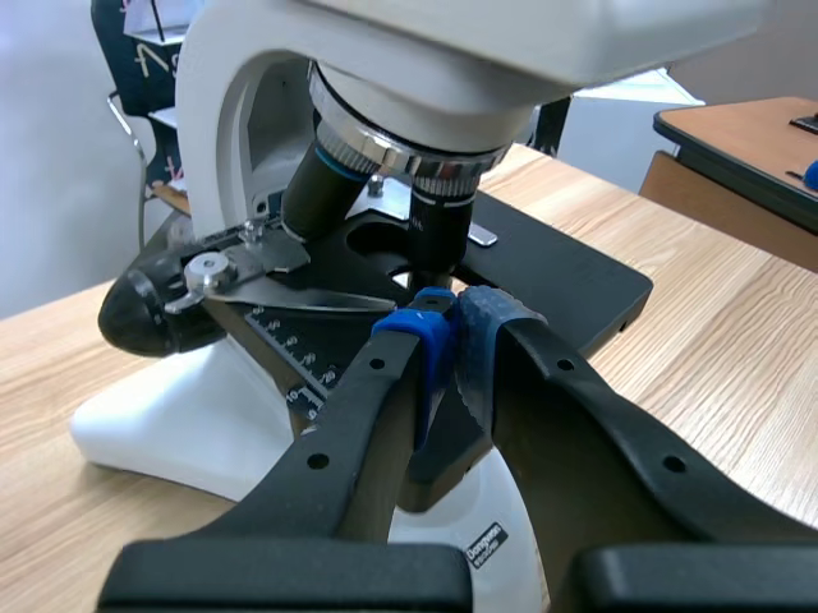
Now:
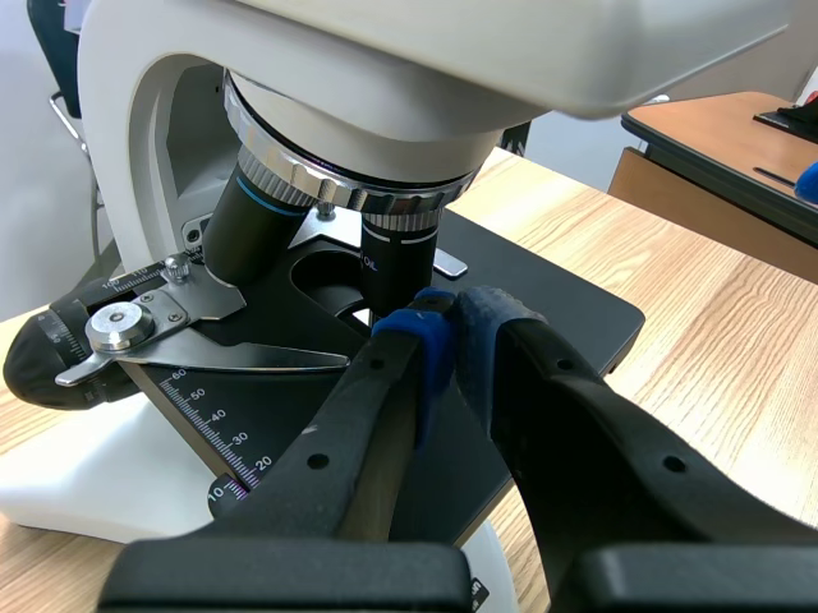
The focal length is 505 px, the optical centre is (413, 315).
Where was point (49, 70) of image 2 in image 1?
[108, 71]
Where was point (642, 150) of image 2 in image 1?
[673, 153]
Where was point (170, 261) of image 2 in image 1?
[248, 223]
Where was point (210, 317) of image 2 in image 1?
[281, 269]
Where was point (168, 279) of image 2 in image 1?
[244, 238]
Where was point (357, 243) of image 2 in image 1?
[404, 212]
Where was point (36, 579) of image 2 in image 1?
[108, 511]
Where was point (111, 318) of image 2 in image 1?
[205, 264]
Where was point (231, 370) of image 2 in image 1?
[301, 309]
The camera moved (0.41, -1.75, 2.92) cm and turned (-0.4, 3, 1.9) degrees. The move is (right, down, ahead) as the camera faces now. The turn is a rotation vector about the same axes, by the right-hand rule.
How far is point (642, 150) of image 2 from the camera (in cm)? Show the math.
In image 1: (673, 153)
Lens distortion: small
Without the rotation = (673, 153) rotated by (0.4, -3, -1.9) degrees = (636, 145)
Parallax in x = 636 − 642 = -6 px, too small to triangulate
Estimated depth ≈ 88.5 cm
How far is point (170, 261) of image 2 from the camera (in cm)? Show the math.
In image 1: (248, 223)
Lens distortion: small
Without the rotation = (248, 223) rotated by (0.4, -3, -1.9) degrees = (215, 224)
Parallax in x = 215 − 170 = 45 px
Pixels from centre = 215 − 413 = -198 px
Depth = (focal length × move right − pixels from centre × move ahead) / parallax = (505 × 0.41 − (-198) × 2.92) / 45 = (207.05 − (-578.16)) / 45 = 785.21 / 45 = 17.4 cm
